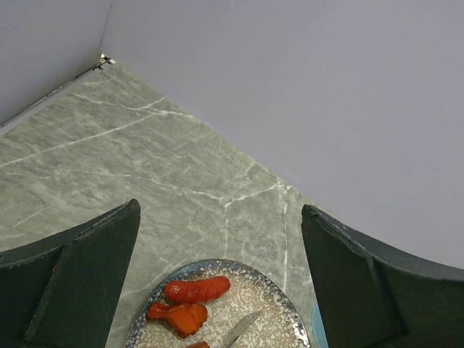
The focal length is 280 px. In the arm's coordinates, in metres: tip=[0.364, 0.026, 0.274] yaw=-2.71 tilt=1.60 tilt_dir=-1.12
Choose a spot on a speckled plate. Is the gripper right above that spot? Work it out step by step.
Speckled plate: pixel (279, 328)
Going straight down, the gripper lands at: (101, 321)
Gap right in the image ≈ 0.247 m
Gap up in the image ≈ 0.024 m, after correcting for the viewing angle (in raw pixels, the point is below the landing spot)
Image right, in the arm's axes = (cos(yaw), sin(yaw)) = (cos(-2.71), sin(-2.71)) = (-0.908, -0.418)
Image up, in the arm's axes = (-sin(yaw), cos(yaw)) = (0.418, -0.908)
Move = gap right × image right + gap up × image up = 0.247 × (-0.908, -0.418) + 0.024 × (0.418, -0.908) = (-0.214, -0.125) m
Goal = tip + move = (0.364, 0.026) + (-0.214, -0.125) = (0.150, -0.099) m
Length of the move = √((-0.214)² + (-0.125)²) = 0.248 m
Lined up (within 0.02 m)? 0.248 ≥ 0.02, so no
